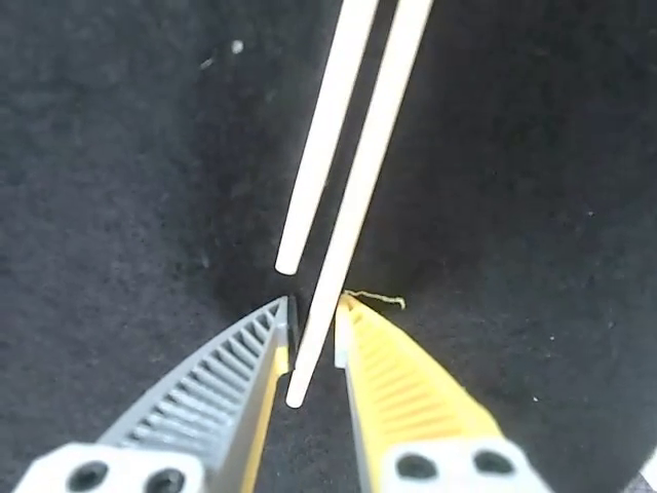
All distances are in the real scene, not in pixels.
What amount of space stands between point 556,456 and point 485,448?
4.06 inches

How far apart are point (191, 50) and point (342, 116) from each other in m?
0.034

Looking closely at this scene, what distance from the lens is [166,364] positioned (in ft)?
0.421

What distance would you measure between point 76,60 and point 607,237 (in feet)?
0.428

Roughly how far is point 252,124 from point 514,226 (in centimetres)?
6.9

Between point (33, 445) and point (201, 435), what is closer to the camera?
point (201, 435)

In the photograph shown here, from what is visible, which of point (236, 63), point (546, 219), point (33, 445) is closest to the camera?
point (236, 63)

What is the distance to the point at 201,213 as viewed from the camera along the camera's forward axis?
0.362 ft

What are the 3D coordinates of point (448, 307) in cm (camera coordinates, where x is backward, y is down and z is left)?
(-12.6, 1.8, -3.5)

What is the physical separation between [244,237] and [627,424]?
13.8cm

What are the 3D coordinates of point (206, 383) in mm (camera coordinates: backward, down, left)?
(-93, 28, 22)

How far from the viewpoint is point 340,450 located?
148mm

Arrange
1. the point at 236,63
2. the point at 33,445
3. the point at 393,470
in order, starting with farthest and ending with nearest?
the point at 33,445
the point at 236,63
the point at 393,470

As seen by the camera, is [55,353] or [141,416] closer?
[141,416]

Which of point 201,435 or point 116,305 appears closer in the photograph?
point 201,435

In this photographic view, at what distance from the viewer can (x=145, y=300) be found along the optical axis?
119mm

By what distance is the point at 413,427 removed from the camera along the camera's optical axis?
0.277 ft

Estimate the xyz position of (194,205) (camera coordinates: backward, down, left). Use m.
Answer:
(-0.109, -0.008, 0.029)

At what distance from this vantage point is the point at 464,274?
122 millimetres

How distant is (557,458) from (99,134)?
0.551 feet

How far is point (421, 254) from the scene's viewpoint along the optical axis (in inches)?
4.67

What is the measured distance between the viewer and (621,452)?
0.514ft

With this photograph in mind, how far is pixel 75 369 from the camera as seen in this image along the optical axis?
0.127 metres
